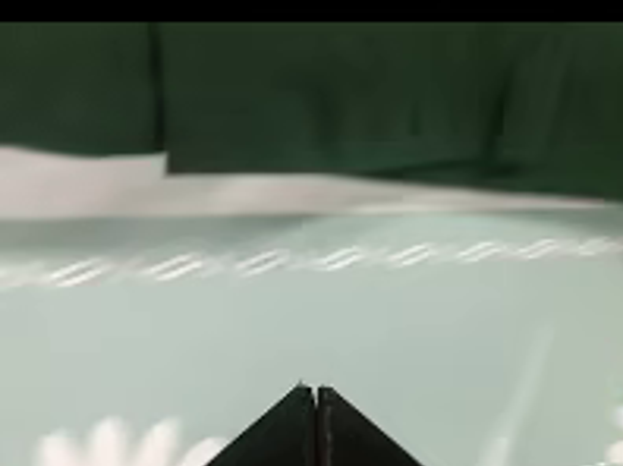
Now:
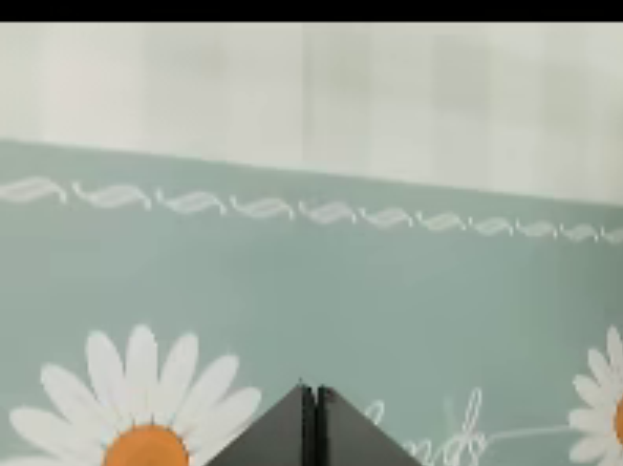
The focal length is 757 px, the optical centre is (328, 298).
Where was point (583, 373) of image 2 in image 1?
out of view
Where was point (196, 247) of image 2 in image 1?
[178, 317]
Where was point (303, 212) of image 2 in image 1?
[304, 262]
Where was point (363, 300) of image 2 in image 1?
[375, 354]
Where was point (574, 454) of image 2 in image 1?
out of view
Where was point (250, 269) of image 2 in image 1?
[242, 334]
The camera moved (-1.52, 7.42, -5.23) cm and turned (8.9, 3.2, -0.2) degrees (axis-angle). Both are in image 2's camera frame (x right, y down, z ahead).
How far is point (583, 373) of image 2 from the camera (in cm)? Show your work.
In image 1: out of view, so can't triangulate
Estimated depth ~ 44.9 cm
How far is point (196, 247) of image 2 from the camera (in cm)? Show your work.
In image 1: (178, 317)
Lens distortion: small
Without the rotation = (178, 317) rotated by (-8.9, -3.2, 0.2) degrees = (130, 437)
Disparity in y = 437 - 247 = 190 px
Pixels from centre = 437 - 298 = 139 px
Depth = (focal length * move down - pixels from centre * move ahead) / disparity = (757 * 7.42 - 139 * (-5.23)) / 190 = (5616.94 - (-726.97)) / 190 = 6343.91 / 190 = 33.4 cm
